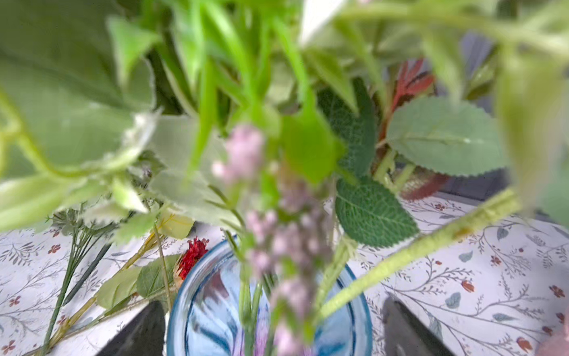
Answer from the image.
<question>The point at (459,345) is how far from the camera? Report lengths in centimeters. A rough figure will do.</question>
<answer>around 34 centimeters</answer>
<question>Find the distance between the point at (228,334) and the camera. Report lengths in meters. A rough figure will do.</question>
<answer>around 0.16 meters</answer>
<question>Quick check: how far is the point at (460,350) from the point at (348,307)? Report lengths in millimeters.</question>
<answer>around 283 millimeters</answer>
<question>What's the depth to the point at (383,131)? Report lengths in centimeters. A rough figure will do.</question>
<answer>around 12 centimeters</answer>
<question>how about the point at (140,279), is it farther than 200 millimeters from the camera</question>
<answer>yep</answer>
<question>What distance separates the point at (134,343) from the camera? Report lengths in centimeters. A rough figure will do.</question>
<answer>around 7 centimeters</answer>
